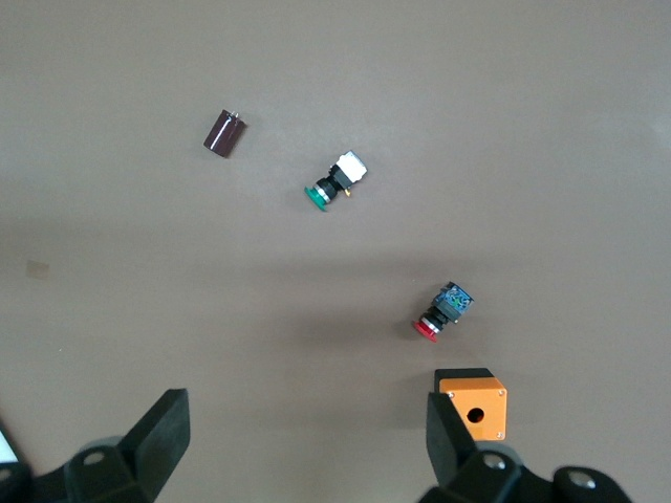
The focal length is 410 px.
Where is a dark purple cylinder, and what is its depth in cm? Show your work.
Pixel: (223, 133)
Edges: (215, 152), (236, 114)
Size in the image = √((236 − 215)² + (152 − 114)²) = 43 px
Physical size ≈ 5.4 cm
Distance from the camera = focal length × physical size / size in the image = 410 × 5.4 / 43 = 51.5 cm
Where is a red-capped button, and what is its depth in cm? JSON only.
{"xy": [442, 311], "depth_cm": 52.6}
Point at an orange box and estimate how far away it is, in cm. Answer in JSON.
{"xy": [474, 406], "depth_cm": 51.0}
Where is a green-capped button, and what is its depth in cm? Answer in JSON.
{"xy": [336, 180], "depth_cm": 50.5}
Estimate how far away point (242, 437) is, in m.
0.585
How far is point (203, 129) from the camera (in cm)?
51.8
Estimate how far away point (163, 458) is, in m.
0.128
